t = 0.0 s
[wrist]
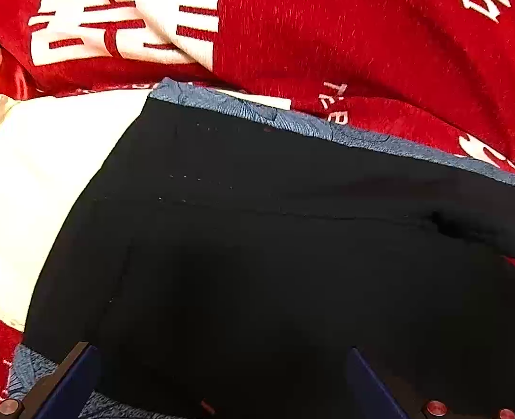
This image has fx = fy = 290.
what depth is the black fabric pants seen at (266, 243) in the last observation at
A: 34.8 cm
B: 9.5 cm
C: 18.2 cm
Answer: C
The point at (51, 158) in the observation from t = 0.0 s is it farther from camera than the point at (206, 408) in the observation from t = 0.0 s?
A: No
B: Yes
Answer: B
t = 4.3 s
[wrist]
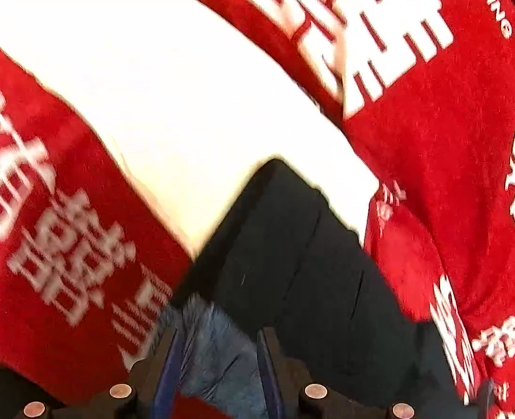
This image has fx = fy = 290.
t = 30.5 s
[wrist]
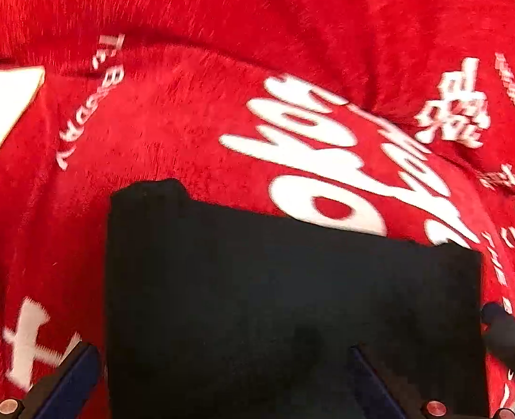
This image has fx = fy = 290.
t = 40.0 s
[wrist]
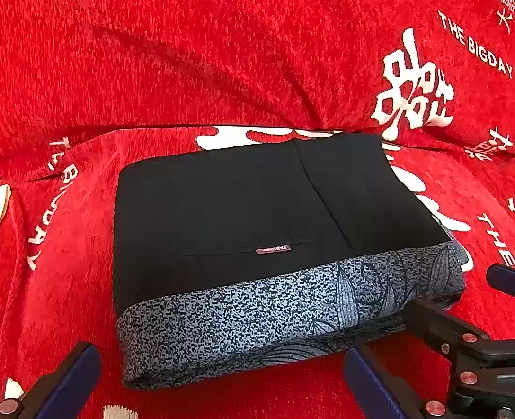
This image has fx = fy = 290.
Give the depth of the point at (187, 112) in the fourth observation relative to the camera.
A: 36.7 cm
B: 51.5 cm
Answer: A
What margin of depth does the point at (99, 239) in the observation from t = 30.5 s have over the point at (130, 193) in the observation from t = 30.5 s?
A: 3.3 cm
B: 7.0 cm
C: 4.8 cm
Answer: C
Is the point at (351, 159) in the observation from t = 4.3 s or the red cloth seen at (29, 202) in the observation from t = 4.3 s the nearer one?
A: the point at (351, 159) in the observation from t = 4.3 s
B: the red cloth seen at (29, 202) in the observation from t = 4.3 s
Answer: B
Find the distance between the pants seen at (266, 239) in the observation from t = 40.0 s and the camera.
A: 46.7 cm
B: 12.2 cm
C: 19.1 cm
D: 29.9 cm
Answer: C
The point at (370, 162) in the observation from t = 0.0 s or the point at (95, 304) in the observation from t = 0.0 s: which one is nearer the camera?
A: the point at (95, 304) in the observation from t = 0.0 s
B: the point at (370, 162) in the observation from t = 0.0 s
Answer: A
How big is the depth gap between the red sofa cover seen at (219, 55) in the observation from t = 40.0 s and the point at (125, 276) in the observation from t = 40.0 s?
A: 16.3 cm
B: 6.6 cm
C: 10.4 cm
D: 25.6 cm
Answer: A
